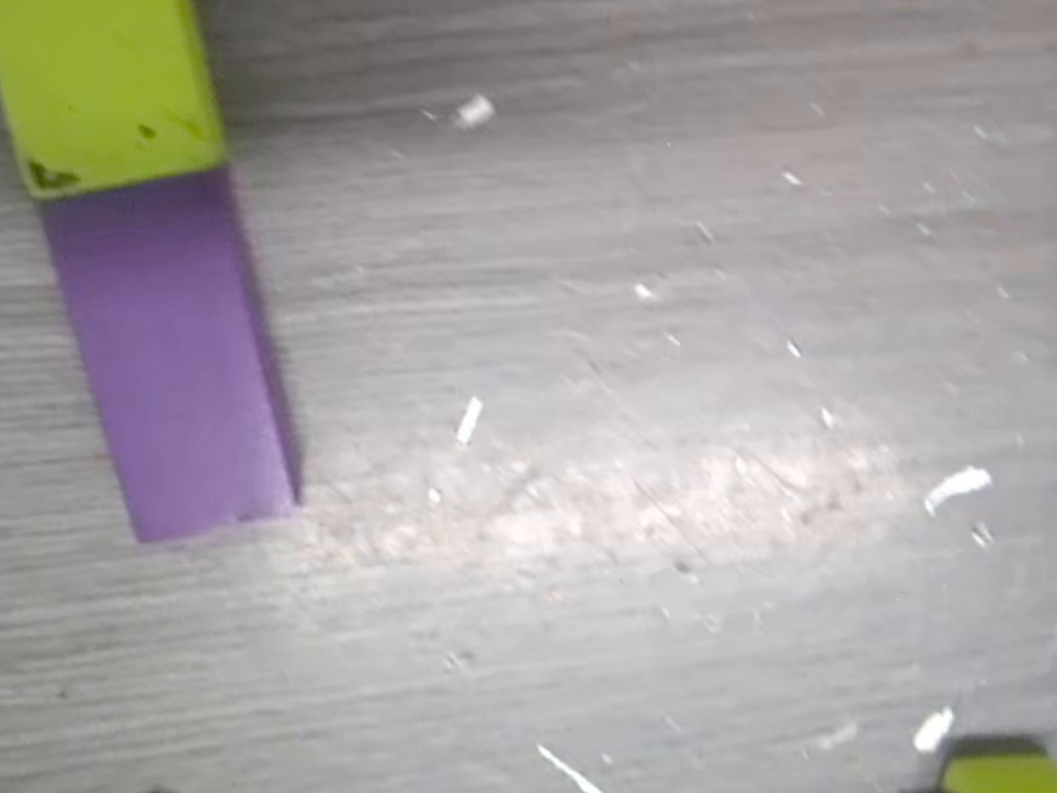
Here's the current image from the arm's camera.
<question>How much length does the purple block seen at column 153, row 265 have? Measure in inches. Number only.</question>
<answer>2.3</answer>
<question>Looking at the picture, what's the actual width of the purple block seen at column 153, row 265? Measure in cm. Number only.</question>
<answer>3.1</answer>
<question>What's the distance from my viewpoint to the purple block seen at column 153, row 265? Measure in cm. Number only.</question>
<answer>16.0</answer>
